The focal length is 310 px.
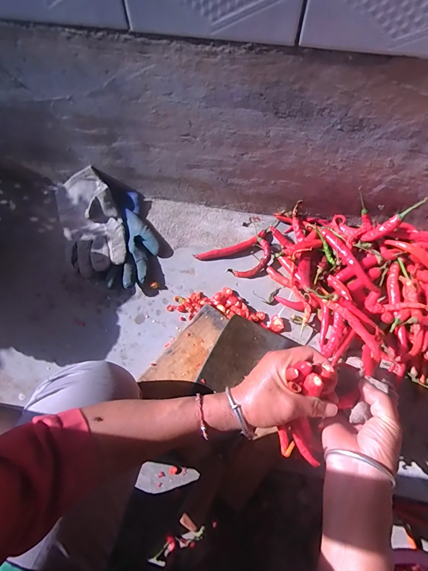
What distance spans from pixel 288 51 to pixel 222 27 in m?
0.086

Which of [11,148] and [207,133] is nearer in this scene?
[207,133]

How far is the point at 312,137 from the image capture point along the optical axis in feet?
1.543

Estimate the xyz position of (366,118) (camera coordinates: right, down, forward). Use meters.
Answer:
(0.214, -0.235, 0.432)

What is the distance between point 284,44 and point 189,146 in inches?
8.35

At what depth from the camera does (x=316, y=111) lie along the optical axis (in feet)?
1.428

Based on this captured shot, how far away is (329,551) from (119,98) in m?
0.619

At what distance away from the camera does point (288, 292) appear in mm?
582

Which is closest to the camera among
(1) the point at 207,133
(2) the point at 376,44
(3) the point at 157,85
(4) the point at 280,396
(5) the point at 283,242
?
(4) the point at 280,396

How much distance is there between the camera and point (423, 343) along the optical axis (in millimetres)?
489

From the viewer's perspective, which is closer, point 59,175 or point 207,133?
point 207,133

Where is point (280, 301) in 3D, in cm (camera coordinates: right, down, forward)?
(12.4, 3.0, 56.6)

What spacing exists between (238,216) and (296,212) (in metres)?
0.121

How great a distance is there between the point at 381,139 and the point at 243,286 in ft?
1.049

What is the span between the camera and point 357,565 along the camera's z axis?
25.7 cm

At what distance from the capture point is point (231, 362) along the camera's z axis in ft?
1.659

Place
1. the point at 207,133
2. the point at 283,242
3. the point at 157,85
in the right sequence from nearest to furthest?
the point at 157,85
the point at 207,133
the point at 283,242

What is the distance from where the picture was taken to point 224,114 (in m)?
0.469

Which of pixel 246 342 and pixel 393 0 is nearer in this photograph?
pixel 393 0

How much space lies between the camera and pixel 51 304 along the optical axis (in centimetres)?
59.5

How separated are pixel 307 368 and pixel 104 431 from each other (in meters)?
0.214

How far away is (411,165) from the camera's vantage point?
1.582 feet

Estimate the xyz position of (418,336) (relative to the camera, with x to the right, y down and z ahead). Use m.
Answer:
(0.327, 0.082, 0.490)
